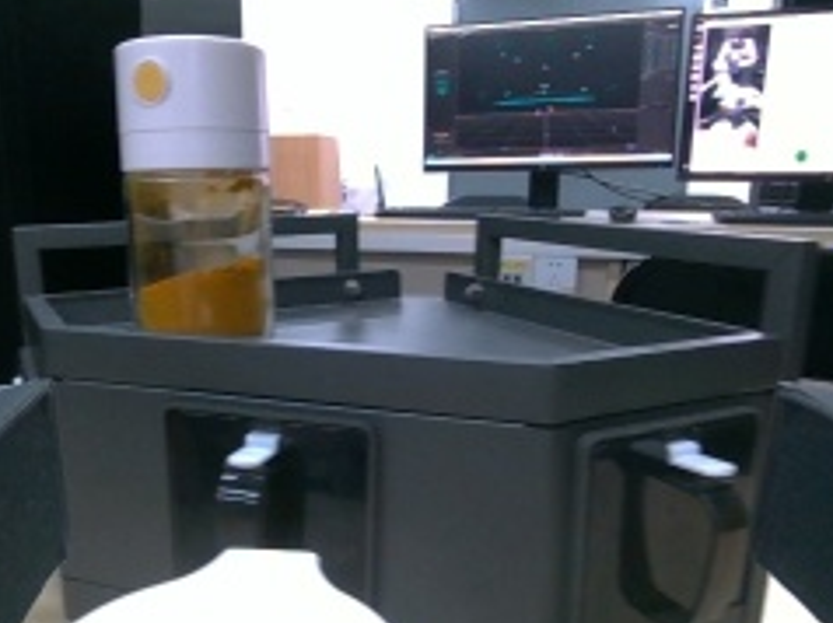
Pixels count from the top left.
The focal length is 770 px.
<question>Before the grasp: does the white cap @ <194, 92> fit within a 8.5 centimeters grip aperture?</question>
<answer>yes</answer>
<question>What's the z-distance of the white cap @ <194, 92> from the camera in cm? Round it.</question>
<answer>24 centimeters</answer>
